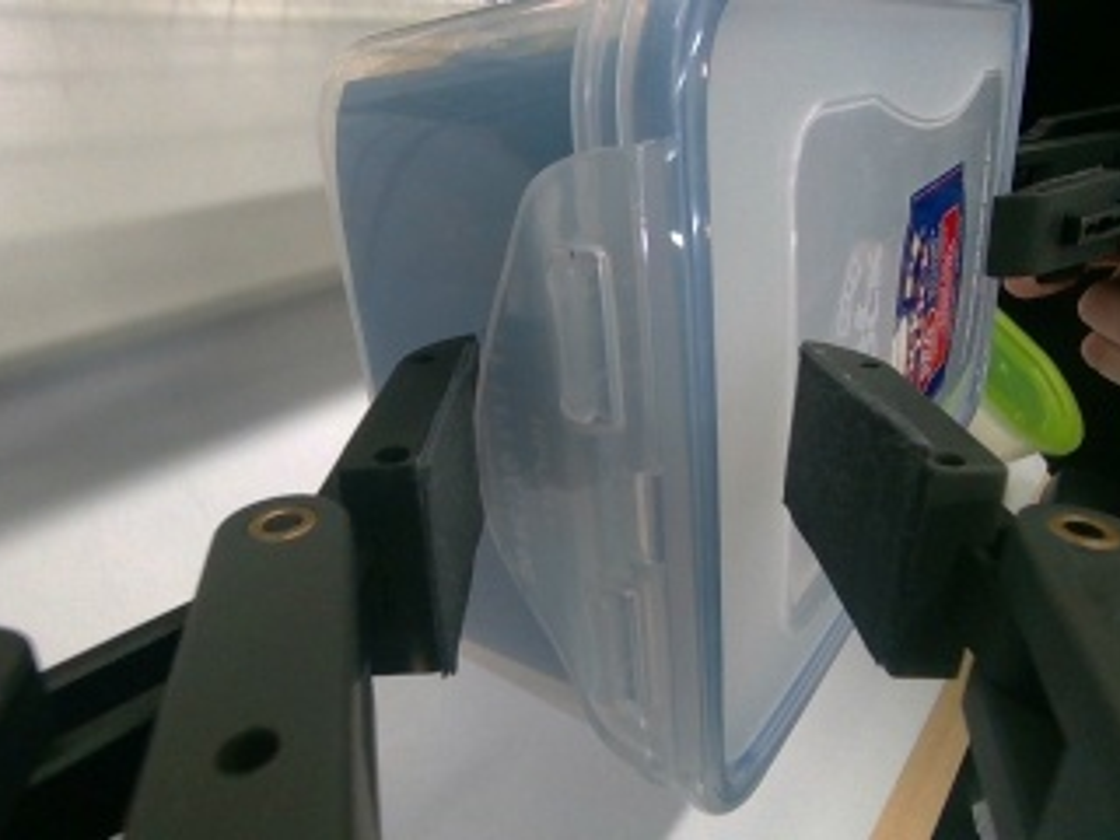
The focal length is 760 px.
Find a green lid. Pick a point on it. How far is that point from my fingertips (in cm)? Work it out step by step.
Where the fingertips would meet: at (657, 464), depth: about 11.2 cm
Green lid: at (1027, 393), depth: about 37.9 cm
Forward = object depth - fingertip depth = 37.9 - 11.2 = 26.7 cm
Right of the fingertips: about 21.2 cm
Down from the fingertips: about -1.9 cm
Distance = sqrt(forward^2 + right^2 + down^2) = sqrt(26.7^2 + 21.2^2 + (-1.9)^2) = 34.1 cm
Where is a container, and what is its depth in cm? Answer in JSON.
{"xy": [666, 187], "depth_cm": 9.4}
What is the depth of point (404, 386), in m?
0.10
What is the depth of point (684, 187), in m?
0.10
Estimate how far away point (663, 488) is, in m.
0.11
